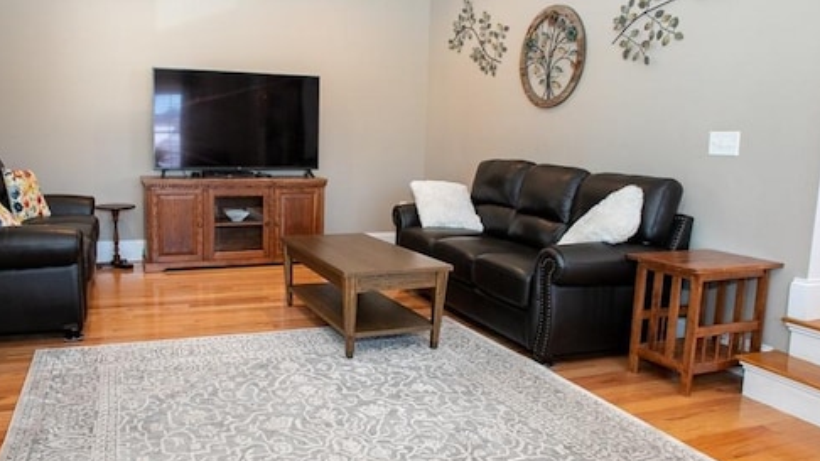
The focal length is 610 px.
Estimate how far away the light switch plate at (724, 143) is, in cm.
311.7
